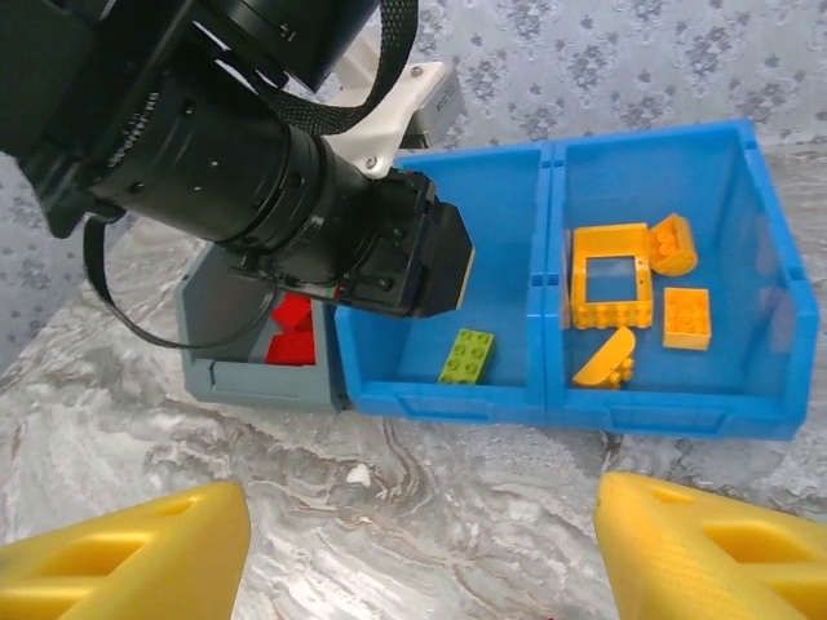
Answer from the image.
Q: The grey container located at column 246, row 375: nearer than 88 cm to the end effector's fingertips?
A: yep
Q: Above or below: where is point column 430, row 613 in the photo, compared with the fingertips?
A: below
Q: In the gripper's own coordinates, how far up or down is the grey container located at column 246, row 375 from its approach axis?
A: down 16.6 cm
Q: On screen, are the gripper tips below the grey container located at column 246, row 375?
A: yep
